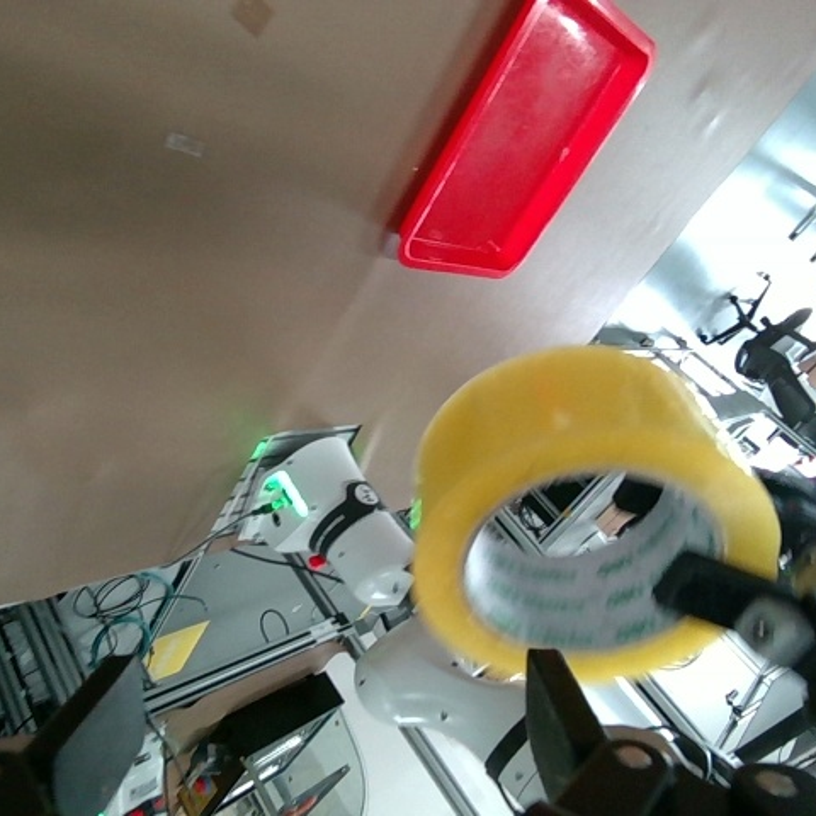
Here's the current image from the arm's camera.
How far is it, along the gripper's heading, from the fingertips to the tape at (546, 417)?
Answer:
158 mm
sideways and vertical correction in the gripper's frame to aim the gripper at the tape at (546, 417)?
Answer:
right 90 mm, up 48 mm
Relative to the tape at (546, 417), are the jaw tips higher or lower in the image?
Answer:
lower
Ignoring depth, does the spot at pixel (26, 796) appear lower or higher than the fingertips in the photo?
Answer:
lower
